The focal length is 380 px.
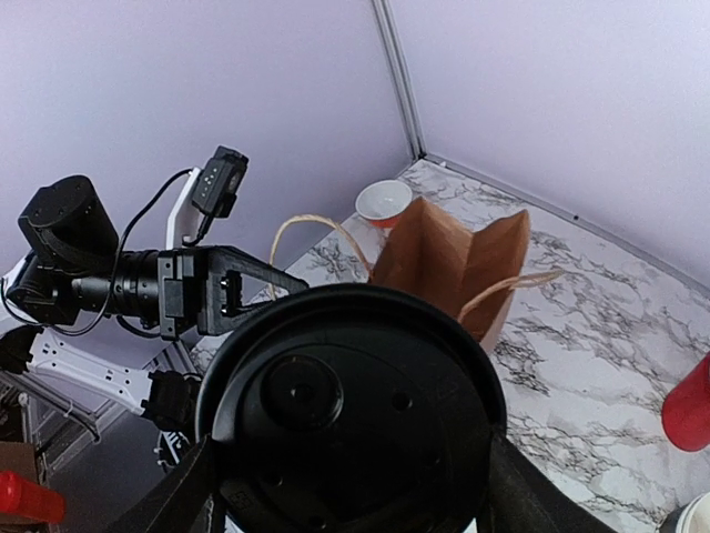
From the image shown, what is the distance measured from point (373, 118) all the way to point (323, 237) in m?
0.296

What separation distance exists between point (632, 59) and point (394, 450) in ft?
1.969

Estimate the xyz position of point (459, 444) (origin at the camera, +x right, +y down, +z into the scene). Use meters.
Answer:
(0.027, 0.042, 0.080)

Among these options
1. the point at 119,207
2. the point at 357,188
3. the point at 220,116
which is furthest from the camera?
the point at 357,188

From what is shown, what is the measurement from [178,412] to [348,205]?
0.592 meters

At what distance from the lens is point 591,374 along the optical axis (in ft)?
1.533

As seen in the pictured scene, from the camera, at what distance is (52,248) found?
0.226 metres

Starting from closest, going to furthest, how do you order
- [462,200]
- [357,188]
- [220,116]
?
[220,116] → [462,200] → [357,188]

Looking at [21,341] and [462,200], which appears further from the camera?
[462,200]

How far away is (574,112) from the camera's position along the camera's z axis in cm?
53.4

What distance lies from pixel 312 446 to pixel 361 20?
82.5cm

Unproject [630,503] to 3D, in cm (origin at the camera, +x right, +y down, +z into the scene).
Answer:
(37.0, 31.2, 33.1)

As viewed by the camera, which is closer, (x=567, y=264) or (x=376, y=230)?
(x=567, y=264)

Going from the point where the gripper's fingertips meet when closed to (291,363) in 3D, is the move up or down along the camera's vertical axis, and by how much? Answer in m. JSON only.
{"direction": "up", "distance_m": 0.029}

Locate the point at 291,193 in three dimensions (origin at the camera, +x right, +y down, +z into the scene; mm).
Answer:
(-114, -145, 789)

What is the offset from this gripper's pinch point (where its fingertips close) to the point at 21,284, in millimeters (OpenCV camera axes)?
(-301, -32, 172)

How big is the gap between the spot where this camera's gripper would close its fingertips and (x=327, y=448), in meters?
0.017

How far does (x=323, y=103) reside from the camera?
739mm

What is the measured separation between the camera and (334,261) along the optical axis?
0.777 metres

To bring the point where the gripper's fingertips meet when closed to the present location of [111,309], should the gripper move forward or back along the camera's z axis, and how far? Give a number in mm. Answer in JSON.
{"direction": "forward", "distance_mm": 183}

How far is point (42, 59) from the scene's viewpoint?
39.1 cm

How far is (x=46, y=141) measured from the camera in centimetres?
45.0

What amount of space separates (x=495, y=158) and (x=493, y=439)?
0.792 meters

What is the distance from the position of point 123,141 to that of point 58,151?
11.4cm

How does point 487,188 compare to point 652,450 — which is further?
point 487,188

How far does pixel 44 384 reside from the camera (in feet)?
1.926

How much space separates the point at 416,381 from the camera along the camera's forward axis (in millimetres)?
84
